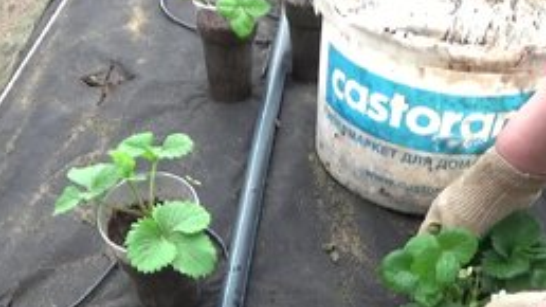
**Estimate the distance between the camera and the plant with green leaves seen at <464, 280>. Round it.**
The z-distance from the camera to the plant with green leaves seen at <464, 280> is 83 cm.

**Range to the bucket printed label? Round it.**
The bucket printed label sits 89 cm from the camera.

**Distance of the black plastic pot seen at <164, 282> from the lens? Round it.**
Seen from the camera, the black plastic pot seen at <164, 282> lies at a depth of 85 cm.

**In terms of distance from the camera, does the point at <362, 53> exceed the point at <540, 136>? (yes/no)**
yes

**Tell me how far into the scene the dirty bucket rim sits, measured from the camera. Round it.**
From where the picture was taken, the dirty bucket rim is about 83 cm away.

